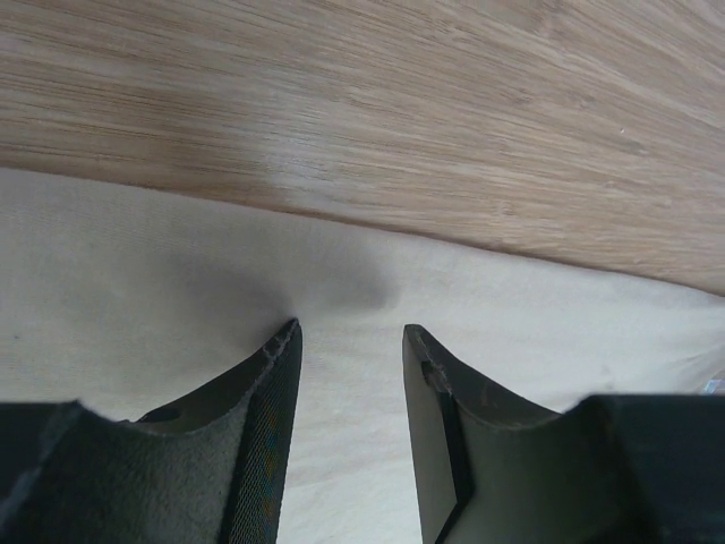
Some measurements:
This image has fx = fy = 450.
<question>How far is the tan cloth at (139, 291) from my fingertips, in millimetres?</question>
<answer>66 mm</answer>
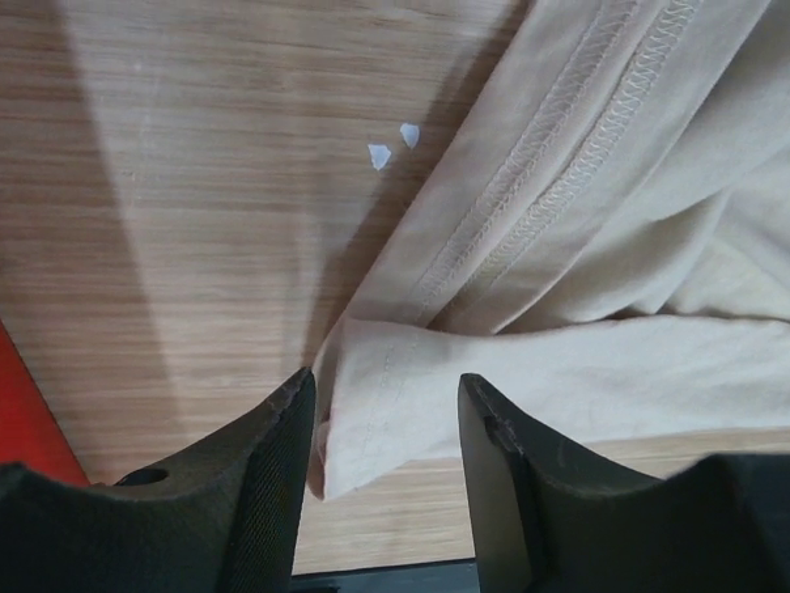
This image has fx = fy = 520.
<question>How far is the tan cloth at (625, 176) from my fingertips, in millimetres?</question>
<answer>89 mm</answer>
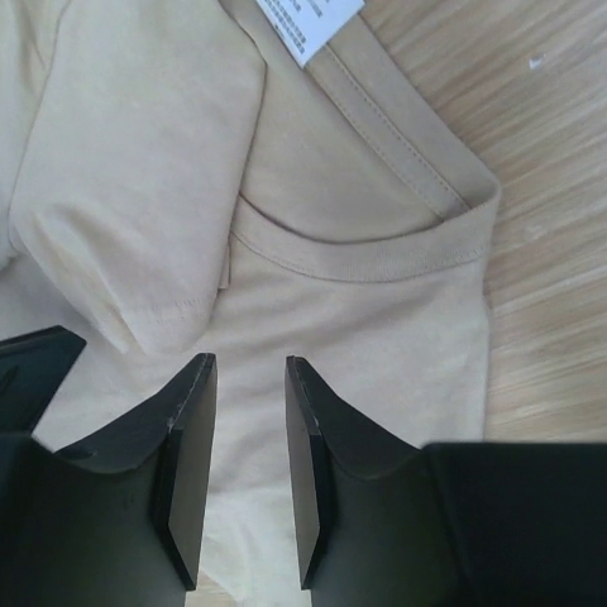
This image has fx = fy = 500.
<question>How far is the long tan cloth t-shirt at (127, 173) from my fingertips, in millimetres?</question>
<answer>139 mm</answer>
